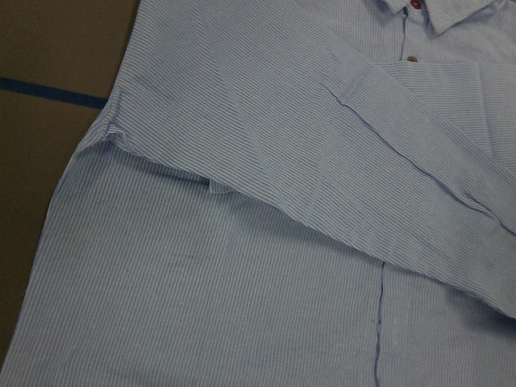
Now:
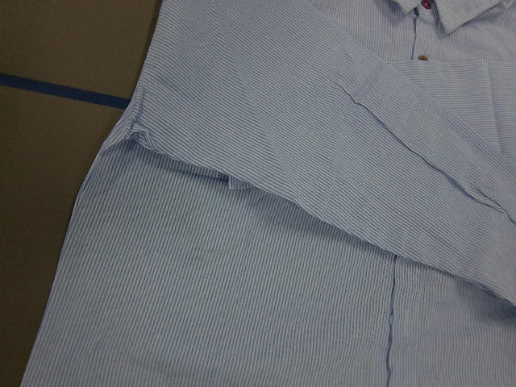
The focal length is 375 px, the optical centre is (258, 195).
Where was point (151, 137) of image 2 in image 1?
[128, 139]
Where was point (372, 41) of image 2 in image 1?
[361, 42]
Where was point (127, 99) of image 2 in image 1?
[104, 99]
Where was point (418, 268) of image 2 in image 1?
[407, 275]
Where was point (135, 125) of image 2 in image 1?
[112, 126]
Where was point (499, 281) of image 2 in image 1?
[490, 288]
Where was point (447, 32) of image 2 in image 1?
[437, 33]
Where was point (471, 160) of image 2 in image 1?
[461, 164]
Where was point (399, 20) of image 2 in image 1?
[388, 20]
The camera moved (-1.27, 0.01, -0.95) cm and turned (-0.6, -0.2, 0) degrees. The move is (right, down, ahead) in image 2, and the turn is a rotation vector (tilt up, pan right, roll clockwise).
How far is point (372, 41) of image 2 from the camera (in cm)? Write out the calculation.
Match in image 1: (361, 42)
Lens distortion: small
With the camera's turn undone = (361, 42) rotated by (0.6, 0.2, 0) degrees = (363, 37)
Disparity in x = 363 − 372 = -9 px, too small to triangulate
Estimated depth ≈ 37.4 cm
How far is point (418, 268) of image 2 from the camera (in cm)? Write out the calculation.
Match in image 1: (407, 275)
Lens distortion: small
With the camera's turn undone = (407, 275) rotated by (0.6, 0.2, 0) degrees = (408, 271)
Disparity in x = 408 − 418 = -10 px
Pixels from centre = 408 − 258 = 150 px
Depth = (focal length × move right − pixels from centre × move ahead) / disparity = (375 × (-1.27) − 150 × (-0.95)) / (-10) = (-476.25 − (-142.5)) / (-10) = -333.75 / (-10) = 33.4 cm
